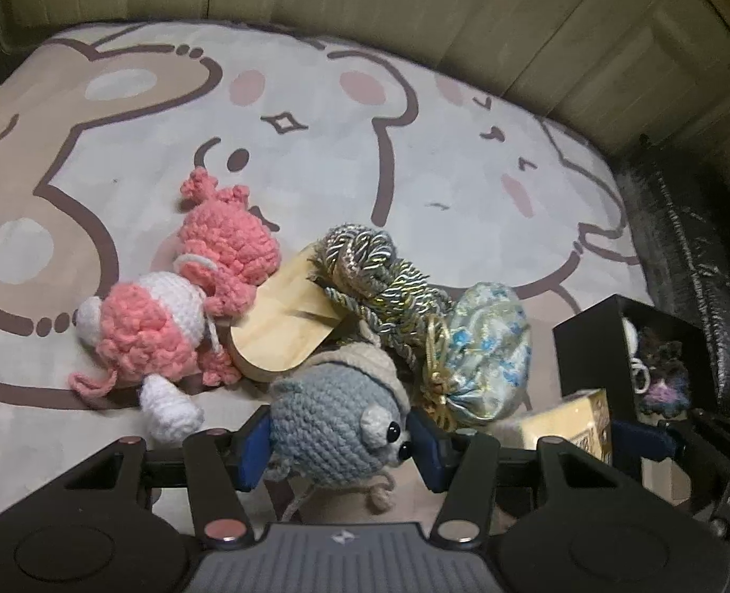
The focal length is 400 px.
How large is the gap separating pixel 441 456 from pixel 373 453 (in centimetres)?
3.0

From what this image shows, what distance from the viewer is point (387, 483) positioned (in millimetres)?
203

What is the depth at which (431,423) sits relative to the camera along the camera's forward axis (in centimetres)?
12.4

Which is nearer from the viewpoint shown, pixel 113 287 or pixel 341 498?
pixel 113 287

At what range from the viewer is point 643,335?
27.5 cm

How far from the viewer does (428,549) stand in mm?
55

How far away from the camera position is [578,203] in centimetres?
38.9

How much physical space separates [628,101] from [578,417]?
17.55 inches

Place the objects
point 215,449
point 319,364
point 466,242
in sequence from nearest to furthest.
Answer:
1. point 215,449
2. point 319,364
3. point 466,242

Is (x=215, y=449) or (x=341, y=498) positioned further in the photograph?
(x=341, y=498)

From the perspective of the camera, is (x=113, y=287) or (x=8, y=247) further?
(x=8, y=247)

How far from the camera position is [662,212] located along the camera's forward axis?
1.231 ft

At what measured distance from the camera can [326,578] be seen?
47mm

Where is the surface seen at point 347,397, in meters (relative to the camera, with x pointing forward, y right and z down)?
(0.128, -0.006, 0.033)

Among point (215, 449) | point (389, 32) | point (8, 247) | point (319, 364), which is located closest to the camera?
point (215, 449)

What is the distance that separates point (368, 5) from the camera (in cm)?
31.9

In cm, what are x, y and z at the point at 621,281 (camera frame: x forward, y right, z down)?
(36.9, 28.3, -2.2)

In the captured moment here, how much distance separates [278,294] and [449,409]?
0.110 meters

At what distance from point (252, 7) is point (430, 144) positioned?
0.772 feet

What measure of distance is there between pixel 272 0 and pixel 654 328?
0.483 m

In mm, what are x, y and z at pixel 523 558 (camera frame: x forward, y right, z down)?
(49, 26, 41)

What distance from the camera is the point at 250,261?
19.0 centimetres

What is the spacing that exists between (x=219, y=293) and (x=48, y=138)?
22.2 centimetres
